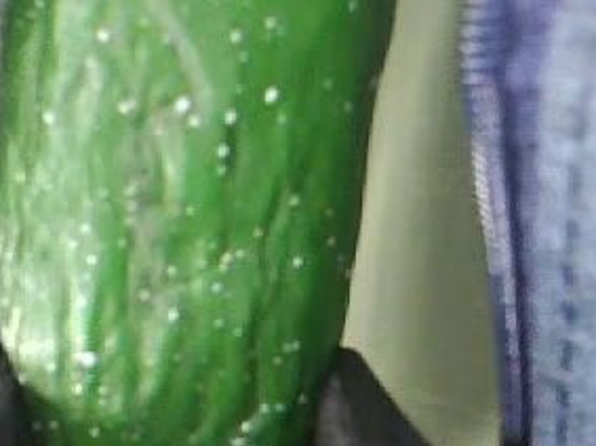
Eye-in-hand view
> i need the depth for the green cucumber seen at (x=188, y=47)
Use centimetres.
8.3 centimetres
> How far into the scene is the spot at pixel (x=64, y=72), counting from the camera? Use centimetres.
8.4 centimetres
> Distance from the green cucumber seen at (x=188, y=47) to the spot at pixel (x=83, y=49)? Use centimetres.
0.9 centimetres
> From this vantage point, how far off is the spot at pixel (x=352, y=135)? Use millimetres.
93 millimetres
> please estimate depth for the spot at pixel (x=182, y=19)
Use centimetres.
8.2 centimetres
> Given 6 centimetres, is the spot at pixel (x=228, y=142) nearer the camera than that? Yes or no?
no
